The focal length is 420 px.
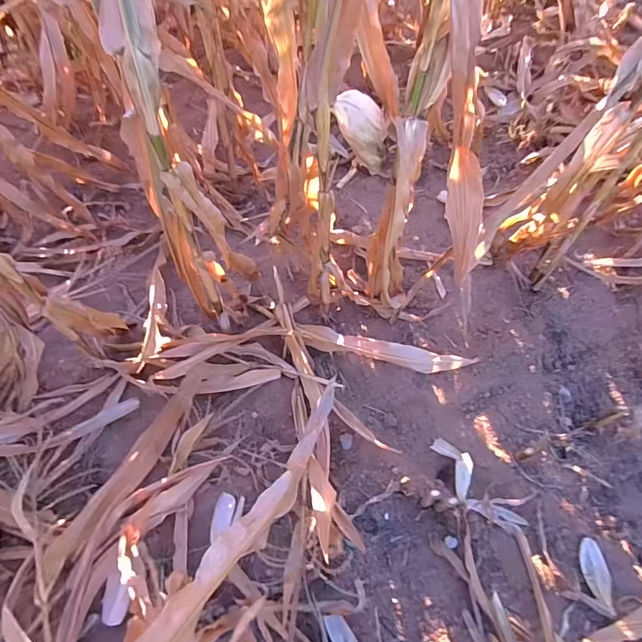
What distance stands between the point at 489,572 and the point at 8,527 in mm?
1257

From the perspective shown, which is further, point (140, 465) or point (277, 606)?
point (140, 465)

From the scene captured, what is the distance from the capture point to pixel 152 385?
1248 mm

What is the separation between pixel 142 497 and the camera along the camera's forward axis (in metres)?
1.128

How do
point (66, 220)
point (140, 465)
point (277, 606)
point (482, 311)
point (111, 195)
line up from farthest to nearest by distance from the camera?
point (111, 195) → point (66, 220) → point (482, 311) → point (140, 465) → point (277, 606)

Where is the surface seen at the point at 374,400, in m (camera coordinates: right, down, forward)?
(0.165, 0.244, 1.284)

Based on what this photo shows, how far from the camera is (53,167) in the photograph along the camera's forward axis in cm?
158.9

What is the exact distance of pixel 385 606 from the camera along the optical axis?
39.97 inches

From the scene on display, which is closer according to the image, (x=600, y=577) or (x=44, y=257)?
(x=600, y=577)

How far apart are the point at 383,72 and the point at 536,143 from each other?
5.227 feet

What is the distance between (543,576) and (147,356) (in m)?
1.194

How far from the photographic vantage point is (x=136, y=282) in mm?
1597

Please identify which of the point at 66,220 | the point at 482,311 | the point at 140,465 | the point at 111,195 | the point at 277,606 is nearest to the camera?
the point at 277,606

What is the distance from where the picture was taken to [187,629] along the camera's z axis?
582 millimetres

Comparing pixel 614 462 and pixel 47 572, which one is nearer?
pixel 47 572

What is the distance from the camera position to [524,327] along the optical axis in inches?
55.73

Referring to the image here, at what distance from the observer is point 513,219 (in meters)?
1.430

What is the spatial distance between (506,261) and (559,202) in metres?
0.370

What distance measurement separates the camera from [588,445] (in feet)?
4.010

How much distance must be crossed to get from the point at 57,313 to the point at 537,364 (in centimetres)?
141.4

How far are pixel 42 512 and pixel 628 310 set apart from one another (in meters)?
1.941

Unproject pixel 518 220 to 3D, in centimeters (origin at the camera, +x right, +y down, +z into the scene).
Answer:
(66.9, -34.1, 141.1)

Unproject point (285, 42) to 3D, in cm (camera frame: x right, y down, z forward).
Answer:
(-6.4, -50.6, 75.8)
